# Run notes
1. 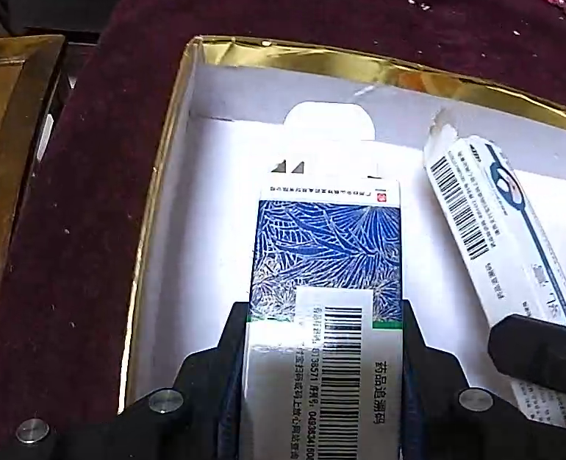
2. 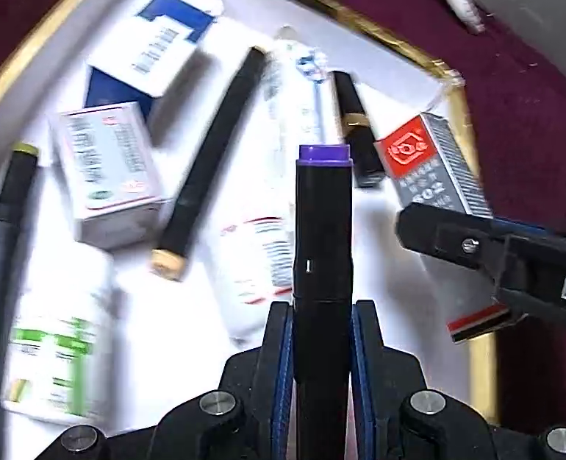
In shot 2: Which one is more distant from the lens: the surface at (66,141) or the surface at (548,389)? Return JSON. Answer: {"result": "surface at (548,389)"}
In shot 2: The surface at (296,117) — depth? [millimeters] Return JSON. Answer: {"result_mm": 222}
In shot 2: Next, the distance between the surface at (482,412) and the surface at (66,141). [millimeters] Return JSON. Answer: {"result_mm": 198}
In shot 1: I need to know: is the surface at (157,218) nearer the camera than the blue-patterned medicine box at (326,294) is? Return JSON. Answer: {"result": false}
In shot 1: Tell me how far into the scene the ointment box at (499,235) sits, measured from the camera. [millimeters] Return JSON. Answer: {"result_mm": 134}
